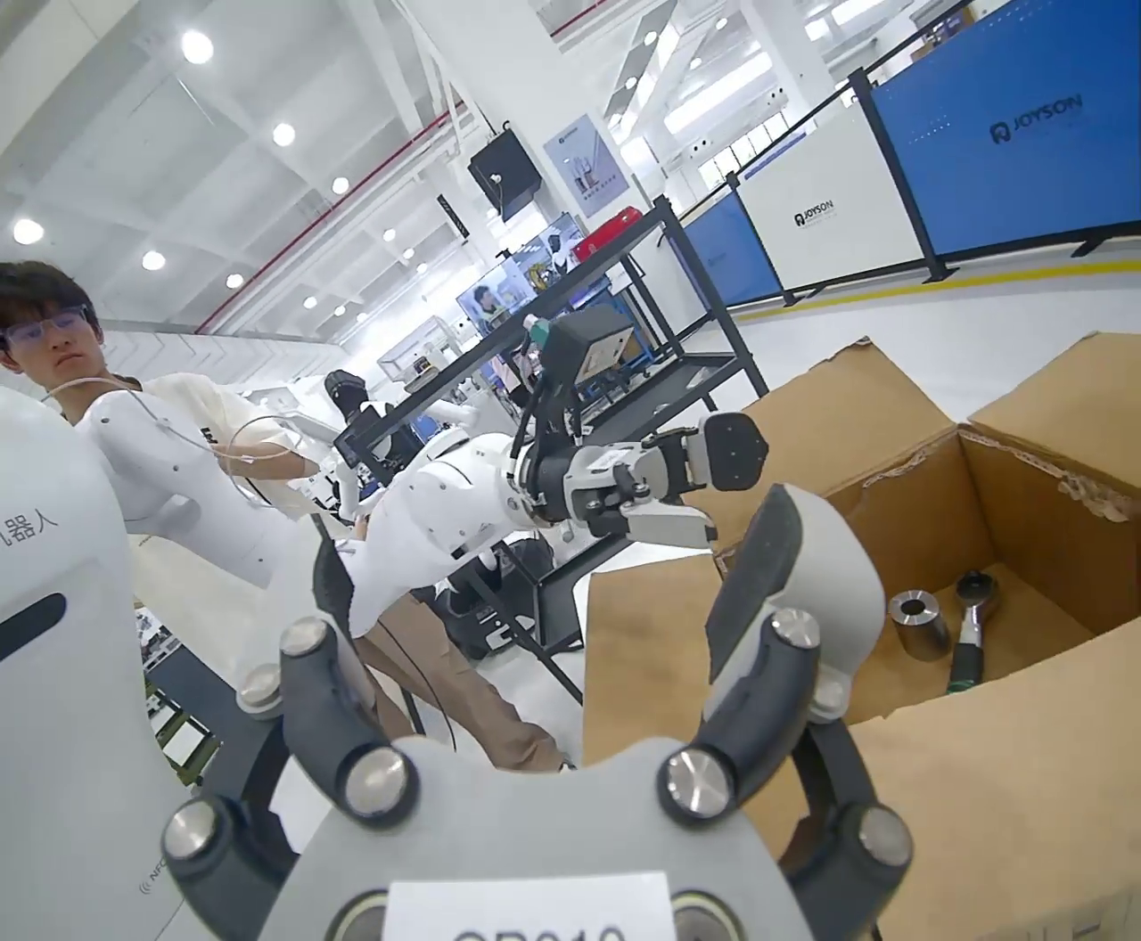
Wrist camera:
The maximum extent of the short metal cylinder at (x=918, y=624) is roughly 2.4 inches.
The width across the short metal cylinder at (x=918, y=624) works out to 1.5 inches.
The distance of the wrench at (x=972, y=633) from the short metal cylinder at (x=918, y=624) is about 1.8 inches.
